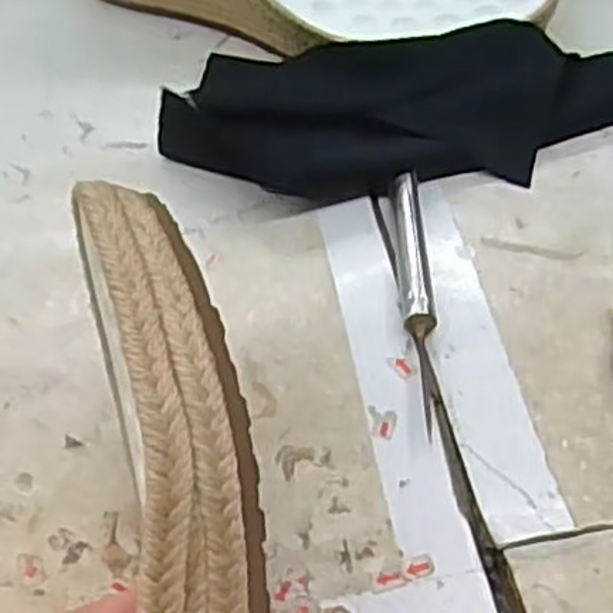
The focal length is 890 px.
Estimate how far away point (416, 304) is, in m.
0.339
